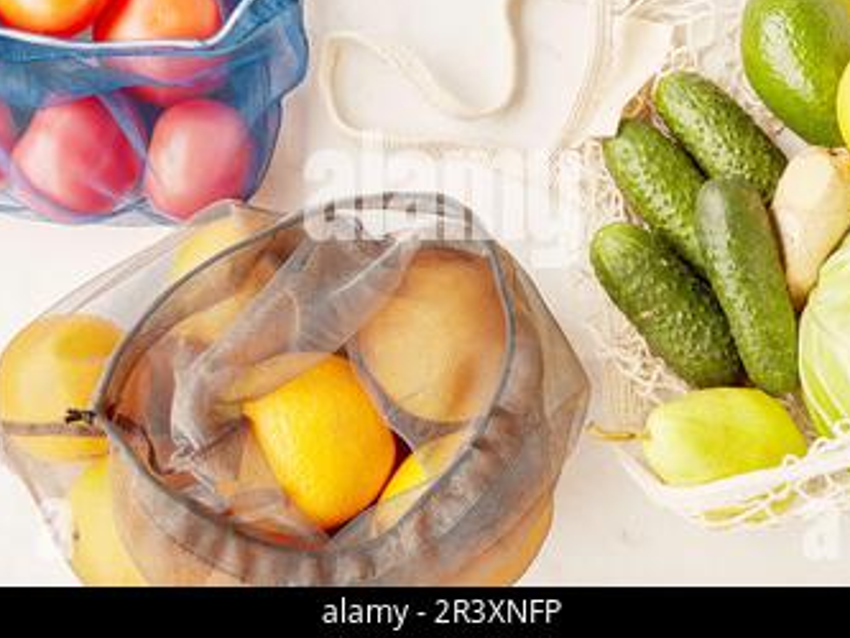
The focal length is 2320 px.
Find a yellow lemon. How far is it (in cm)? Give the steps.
Location: (325, 440)
Edge pixels: (289, 356), (353, 516)
Apparent size = √((353 - 289)² + (516 - 356)²) = 172 px
Actual size ≈ 7.8 cm
Distance from the camera = focal length × actual size / apparent size = 2320 × 7.8 / 172 = 105.2 cm
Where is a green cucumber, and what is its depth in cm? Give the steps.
Location: (749, 281)
Edge pixels: (721, 179), (782, 394)
Apparent size = √((782 - 721)² + (394 - 179)²) = 223 px
Actual size ≈ 10.5 cm
Distance from the camera = focal length × actual size / apparent size = 2320 × 10.5 / 223 = 109.2 cm
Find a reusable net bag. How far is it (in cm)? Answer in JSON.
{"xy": [297, 401], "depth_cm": 105.3}
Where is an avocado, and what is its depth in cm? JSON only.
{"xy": [802, 52], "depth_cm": 109.4}
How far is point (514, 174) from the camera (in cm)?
119.9
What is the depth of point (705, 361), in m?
1.114
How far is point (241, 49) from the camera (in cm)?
113.6
